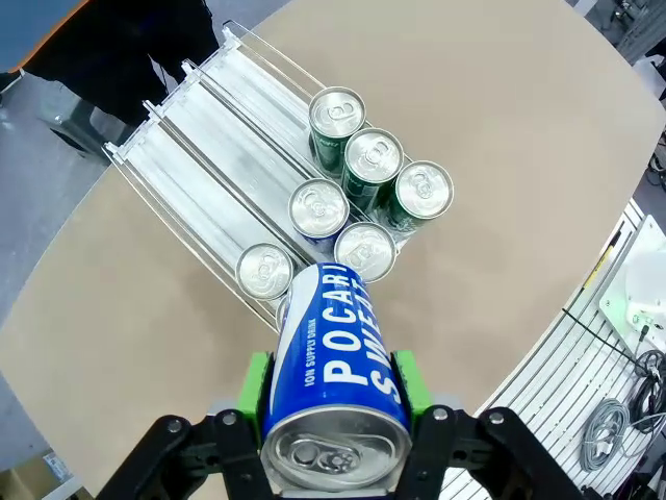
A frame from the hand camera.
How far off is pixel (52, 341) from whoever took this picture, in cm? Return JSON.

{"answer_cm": 44.4}

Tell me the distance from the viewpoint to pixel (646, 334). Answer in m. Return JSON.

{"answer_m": 0.529}

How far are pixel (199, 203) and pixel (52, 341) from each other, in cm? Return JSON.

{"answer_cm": 32.3}

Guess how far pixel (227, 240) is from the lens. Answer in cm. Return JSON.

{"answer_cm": 44.9}

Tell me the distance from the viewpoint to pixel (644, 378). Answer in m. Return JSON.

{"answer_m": 0.555}

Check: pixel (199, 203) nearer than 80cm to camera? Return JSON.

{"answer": true}

